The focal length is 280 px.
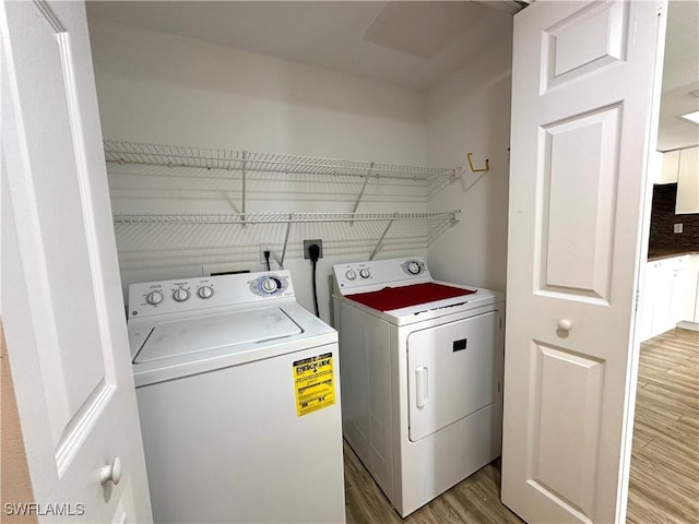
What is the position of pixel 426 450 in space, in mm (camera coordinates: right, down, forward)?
(394, 963, 1453)

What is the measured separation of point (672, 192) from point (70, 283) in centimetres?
619

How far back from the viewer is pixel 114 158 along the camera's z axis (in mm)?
1467

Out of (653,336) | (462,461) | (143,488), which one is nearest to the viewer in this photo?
(143,488)

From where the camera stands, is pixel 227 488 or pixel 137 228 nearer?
pixel 227 488

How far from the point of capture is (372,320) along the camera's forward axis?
148 cm

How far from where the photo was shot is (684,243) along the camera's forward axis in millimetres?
4031

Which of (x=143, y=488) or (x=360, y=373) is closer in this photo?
(x=143, y=488)

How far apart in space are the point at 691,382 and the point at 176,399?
3.82 m

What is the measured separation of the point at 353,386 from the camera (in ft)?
5.81

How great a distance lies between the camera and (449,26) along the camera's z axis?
1.56m

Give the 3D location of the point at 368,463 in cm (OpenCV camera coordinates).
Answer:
(11, 121, 170)

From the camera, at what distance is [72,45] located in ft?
1.88

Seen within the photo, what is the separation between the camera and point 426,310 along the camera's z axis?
1381 mm

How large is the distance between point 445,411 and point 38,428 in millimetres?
1548

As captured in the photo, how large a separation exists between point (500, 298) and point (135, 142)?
217cm

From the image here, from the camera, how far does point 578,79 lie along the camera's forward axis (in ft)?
3.40

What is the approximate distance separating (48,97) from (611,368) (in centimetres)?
168

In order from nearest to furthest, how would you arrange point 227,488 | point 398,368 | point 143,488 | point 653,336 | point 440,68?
point 143,488 < point 227,488 < point 398,368 < point 440,68 < point 653,336

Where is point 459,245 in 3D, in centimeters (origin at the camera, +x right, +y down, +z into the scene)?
(81, -12, 210)

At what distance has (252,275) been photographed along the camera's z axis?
1.64 m

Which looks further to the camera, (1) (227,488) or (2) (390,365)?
(2) (390,365)

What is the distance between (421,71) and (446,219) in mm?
1058
